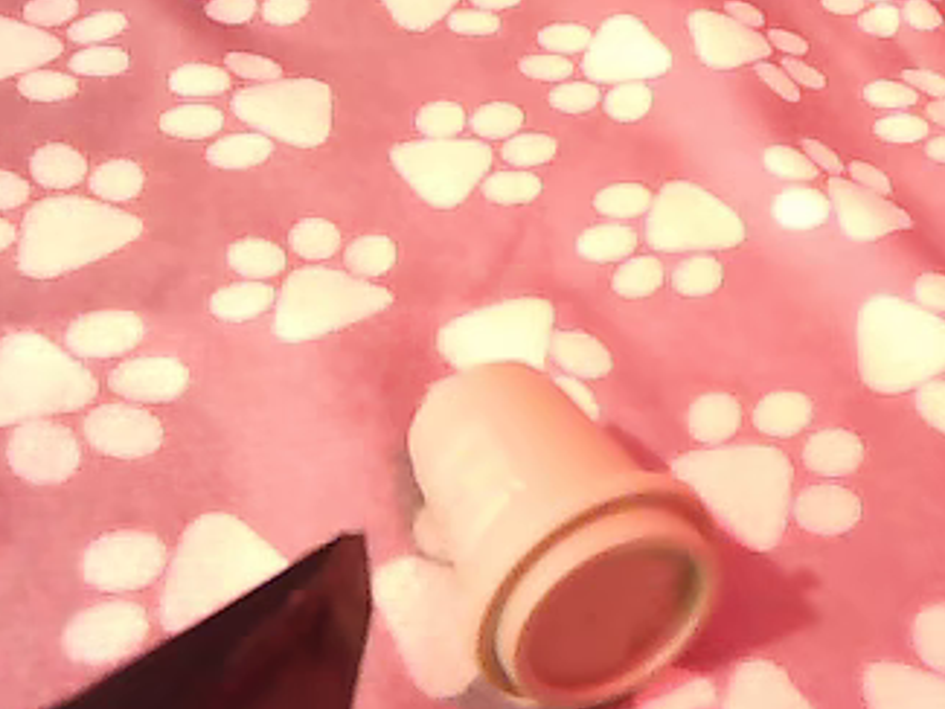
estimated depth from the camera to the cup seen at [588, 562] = 16.4 centimeters
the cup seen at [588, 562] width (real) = 3.2 centimeters
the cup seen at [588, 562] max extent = 5.0 centimeters
